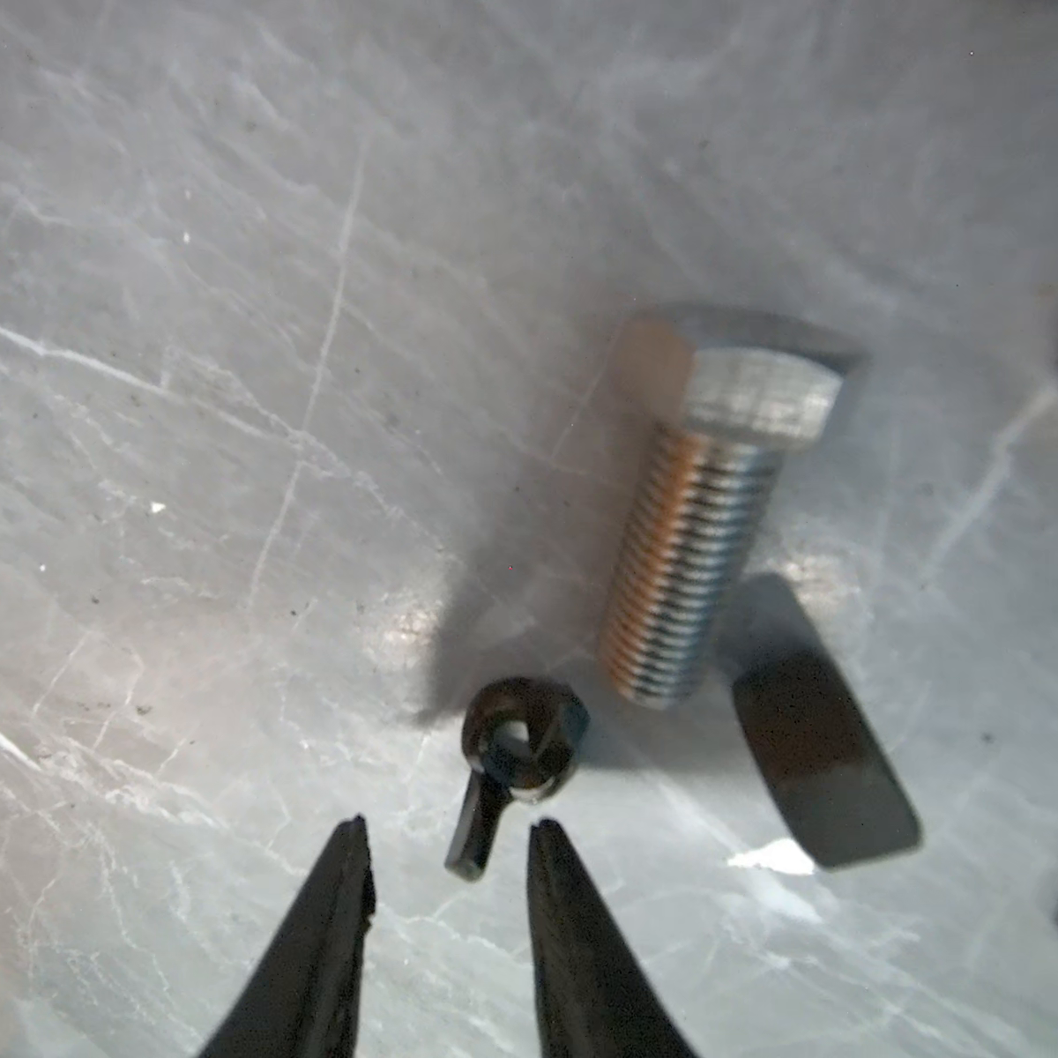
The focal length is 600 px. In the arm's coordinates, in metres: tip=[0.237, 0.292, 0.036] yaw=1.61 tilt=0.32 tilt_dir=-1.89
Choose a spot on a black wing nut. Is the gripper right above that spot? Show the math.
Black wing nut: at (522, 741)
Spot straight below the gripper: (455, 813)
Gap right in the picture ≈ 0.009 m
Gap up in the picture ≈ 0.010 m
Picture right, in the arm's axes = (cos(yaw), sin(yaw)) = (cos(1.61), sin(1.61)) = (-0.039, 0.999)
Picture up, in the arm's axes = (-sin(yaw), cos(yaw)) = (-0.999, -0.039)
Move = gap right × picture right + gap up × picture up = 0.009 × (-0.039, 0.999) + 0.010 × (-0.999, -0.039) = (-0.010, 0.009) m
Goal = tip + move = (0.237, 0.292) + (-0.010, 0.009) = (0.227, 0.301) m
Distance to move = √((-0.010)² + 0.009²) = 0.013 m
Lined up (within 0.02 m)? 0.013 < 0.02, so yes
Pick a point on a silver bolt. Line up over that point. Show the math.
Silver bolt: at (701, 523)
Spot straight below the gripper: (455, 813)
Gap right in the picture ≈ 0.031 m
Gap up in the picture ≈ 0.055 m
Picture right, in the arm's axes = (cos(yaw), sin(yaw)) = (cos(1.61), sin(1.61)) = (-0.039, 0.999)
Picture up, in the arm's axes = (-sin(yaw), cos(yaw)) = (-0.999, -0.039)
Move = gap right × picture right + gap up × picture up = 0.031 × (-0.039, 0.999) + 0.055 × (-0.999, -0.039) = (-0.056, 0.029) m
Goal = tip + move = (0.237, 0.292) + (-0.056, 0.029) = (0.181, 0.321) m
Distance to move = √((-0.056)² + 0.029²) = 0.063 m
Lined up to begin with (within 0.02 m)? 0.063 ≥ 0.02, so no
